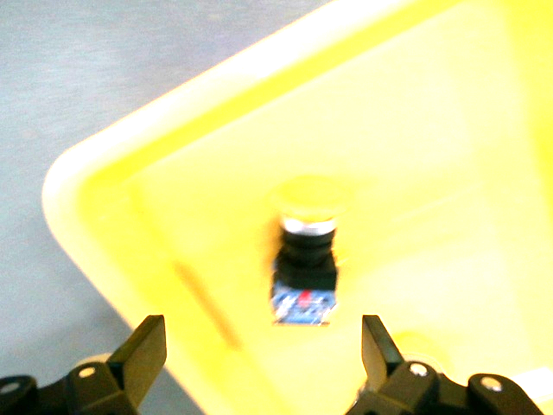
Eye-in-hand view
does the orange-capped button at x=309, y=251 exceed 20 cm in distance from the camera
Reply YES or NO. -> NO
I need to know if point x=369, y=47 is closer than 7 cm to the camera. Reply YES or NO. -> NO
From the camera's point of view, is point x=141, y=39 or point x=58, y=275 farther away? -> point x=58, y=275
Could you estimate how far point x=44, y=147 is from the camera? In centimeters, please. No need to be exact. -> 18 cm
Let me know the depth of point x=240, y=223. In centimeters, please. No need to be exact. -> 20 cm
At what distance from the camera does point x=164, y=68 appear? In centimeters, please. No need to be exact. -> 17 cm
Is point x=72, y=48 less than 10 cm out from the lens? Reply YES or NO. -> NO
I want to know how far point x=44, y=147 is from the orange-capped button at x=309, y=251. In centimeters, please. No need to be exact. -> 15 cm
